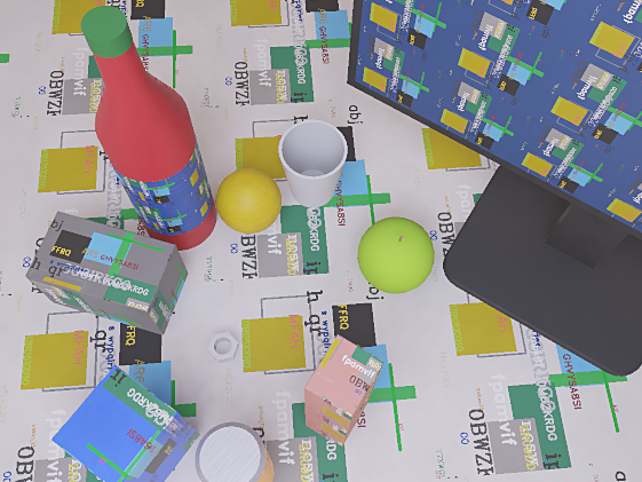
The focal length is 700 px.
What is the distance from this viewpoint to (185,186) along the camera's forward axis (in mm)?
624

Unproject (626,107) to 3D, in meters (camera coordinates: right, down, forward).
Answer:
(0.221, -0.097, 0.501)

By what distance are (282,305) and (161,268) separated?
5.18 inches

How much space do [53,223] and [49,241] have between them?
0.057 ft

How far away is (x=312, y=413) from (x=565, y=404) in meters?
0.262

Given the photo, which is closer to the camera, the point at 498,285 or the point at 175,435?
the point at 175,435

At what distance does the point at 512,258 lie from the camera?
2.369ft

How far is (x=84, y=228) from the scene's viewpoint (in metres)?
0.656

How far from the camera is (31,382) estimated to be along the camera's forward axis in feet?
2.213

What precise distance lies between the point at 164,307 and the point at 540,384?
37.3cm

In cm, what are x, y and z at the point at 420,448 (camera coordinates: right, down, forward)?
(9.4, 19.5, 65.5)

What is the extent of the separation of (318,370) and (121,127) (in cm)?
23.7

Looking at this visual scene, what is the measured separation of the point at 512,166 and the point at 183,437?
0.380 meters

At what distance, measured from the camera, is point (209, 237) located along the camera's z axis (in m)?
0.737

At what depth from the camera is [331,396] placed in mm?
498

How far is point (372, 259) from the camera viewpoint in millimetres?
666

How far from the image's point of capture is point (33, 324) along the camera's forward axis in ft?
2.288

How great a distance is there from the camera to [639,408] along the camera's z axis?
67.2 centimetres

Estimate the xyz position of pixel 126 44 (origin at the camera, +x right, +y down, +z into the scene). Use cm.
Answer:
(-13.1, -13.3, 47.8)

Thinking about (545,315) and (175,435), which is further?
(545,315)

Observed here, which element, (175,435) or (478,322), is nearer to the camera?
(175,435)
